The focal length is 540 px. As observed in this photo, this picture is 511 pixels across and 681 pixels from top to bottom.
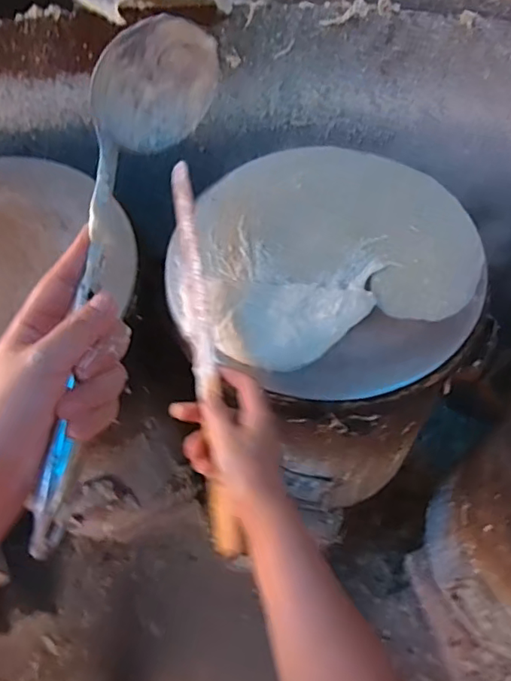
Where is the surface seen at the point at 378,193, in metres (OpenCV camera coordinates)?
(0.160, -0.190, 0.684)

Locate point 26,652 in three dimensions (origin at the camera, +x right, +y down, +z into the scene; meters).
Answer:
(-0.515, 0.706, 1.278)

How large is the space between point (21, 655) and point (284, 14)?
4.561 feet

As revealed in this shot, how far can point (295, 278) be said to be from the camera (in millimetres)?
625

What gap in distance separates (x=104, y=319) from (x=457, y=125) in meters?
0.685

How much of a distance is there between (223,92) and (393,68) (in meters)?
0.247

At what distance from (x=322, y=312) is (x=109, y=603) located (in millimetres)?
1066

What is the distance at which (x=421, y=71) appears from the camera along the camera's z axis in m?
0.735

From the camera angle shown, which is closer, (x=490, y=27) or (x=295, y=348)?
(x=295, y=348)

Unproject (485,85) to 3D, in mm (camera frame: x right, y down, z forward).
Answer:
(323, -358, 731)

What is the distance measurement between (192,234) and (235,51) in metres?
0.313

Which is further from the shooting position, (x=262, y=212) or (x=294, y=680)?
(x=262, y=212)

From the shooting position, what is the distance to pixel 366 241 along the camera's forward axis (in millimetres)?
645

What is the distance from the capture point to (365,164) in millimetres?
721

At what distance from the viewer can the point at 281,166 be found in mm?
732

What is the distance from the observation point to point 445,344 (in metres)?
0.580

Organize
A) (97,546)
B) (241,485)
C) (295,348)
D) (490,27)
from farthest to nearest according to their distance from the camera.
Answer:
1. (97,546)
2. (490,27)
3. (295,348)
4. (241,485)

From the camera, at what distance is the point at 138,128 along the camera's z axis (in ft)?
1.289

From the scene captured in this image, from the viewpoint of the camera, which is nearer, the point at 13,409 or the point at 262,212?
the point at 13,409

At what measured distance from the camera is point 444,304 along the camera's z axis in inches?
23.74

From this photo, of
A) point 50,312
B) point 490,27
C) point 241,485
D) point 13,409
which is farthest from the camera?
point 490,27

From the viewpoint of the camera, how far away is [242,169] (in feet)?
2.404

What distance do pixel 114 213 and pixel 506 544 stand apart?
1.998 feet
